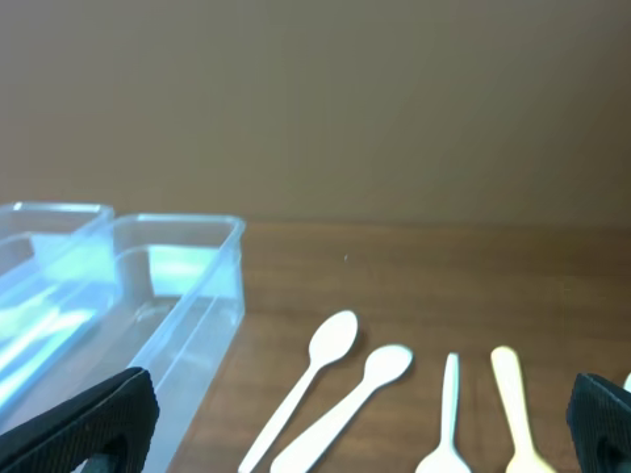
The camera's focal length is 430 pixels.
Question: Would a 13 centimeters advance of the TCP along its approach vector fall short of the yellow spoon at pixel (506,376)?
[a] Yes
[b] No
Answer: a

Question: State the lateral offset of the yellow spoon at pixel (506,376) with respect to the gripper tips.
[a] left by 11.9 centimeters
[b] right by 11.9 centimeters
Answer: b

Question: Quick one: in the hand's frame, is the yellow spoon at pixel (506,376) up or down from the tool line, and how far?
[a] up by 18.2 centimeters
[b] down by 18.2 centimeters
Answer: b

